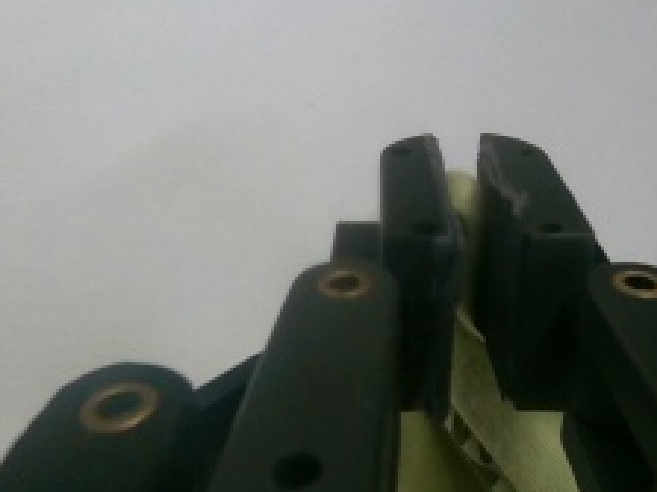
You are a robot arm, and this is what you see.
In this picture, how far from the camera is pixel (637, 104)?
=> 29.0 cm
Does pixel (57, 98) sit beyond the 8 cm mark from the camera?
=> Yes
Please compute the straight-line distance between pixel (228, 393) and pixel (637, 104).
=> 28.0 cm
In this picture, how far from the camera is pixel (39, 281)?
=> 16.9 cm
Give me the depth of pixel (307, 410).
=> 6.2 cm
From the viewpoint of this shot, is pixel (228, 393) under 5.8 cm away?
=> No
